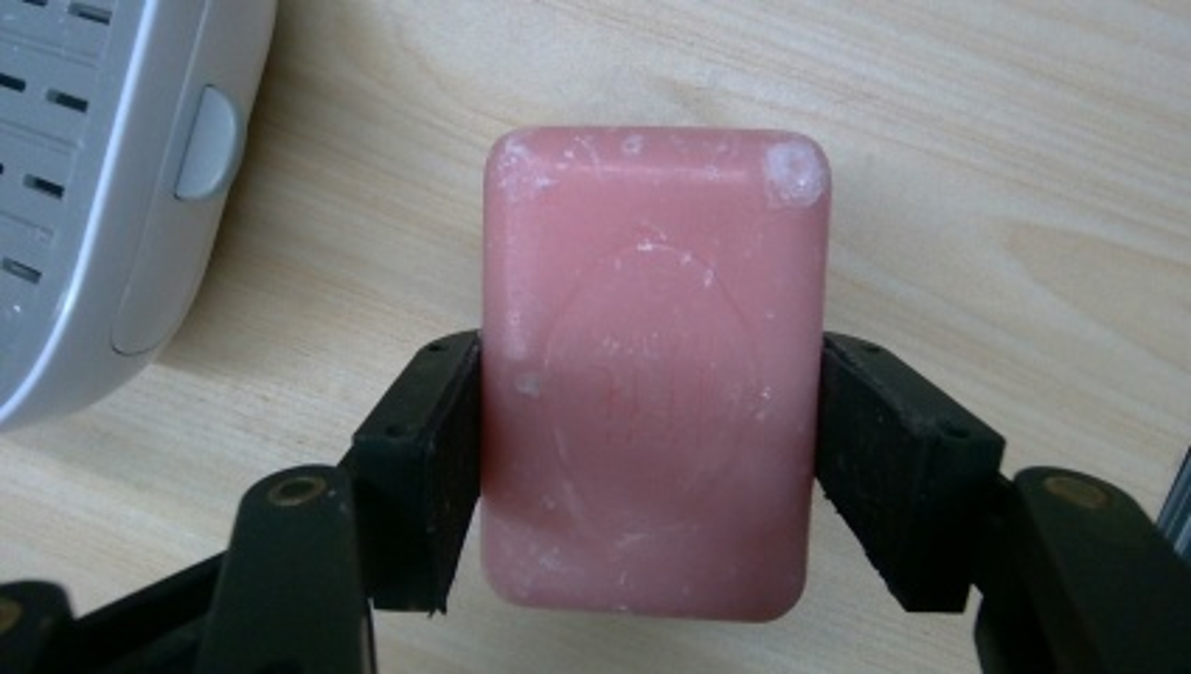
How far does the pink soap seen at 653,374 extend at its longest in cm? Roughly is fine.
7 centimeters
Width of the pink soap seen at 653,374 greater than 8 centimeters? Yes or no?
no
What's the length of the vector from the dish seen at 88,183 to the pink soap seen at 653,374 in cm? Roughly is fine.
11 centimeters
